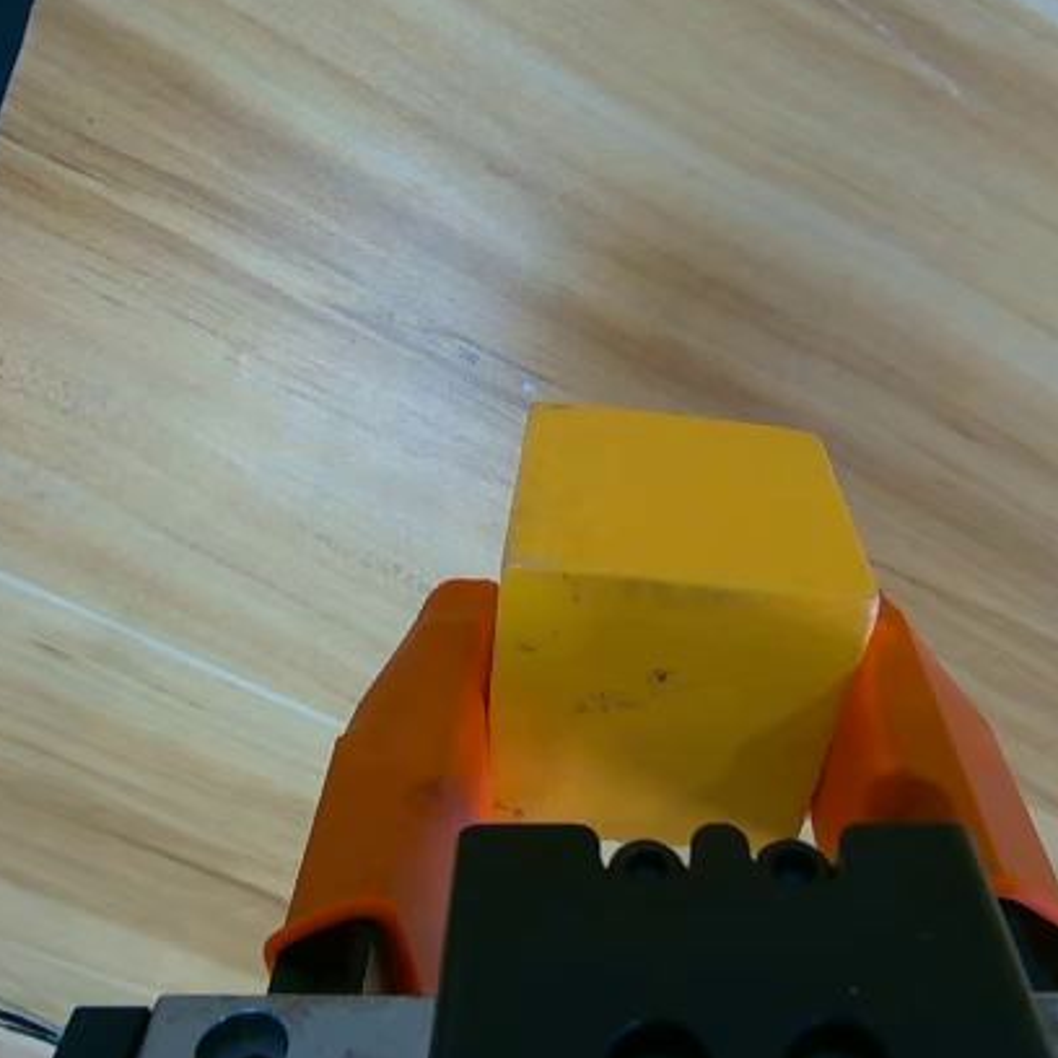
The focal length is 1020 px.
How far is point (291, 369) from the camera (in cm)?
22.3
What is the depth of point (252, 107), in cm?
20.2
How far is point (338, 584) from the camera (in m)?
0.243
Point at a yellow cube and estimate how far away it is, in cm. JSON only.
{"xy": [688, 584], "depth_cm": 11.8}
